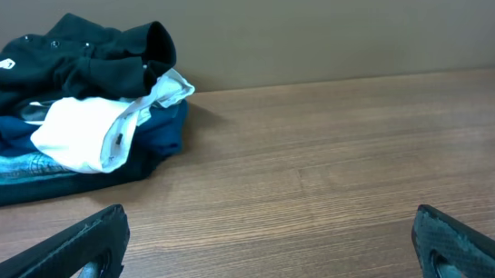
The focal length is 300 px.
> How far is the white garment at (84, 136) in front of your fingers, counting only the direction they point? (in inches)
About 8 inches, forward only.
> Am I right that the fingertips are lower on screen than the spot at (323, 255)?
No.
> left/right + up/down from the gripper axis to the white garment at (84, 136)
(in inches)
It's 8 inches left and 3 inches down in the gripper's frame.
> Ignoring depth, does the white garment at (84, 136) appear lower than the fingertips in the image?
No.
